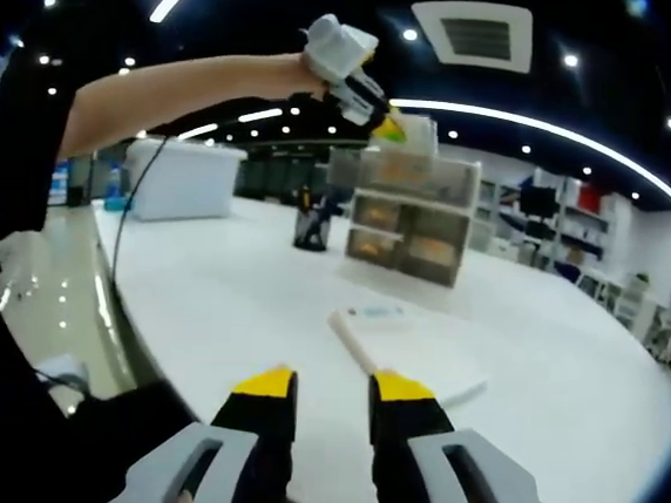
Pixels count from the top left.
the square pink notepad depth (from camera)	Not found.
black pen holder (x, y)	(311,228)
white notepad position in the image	(402,348)
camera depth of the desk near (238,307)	24.9 centimetres.
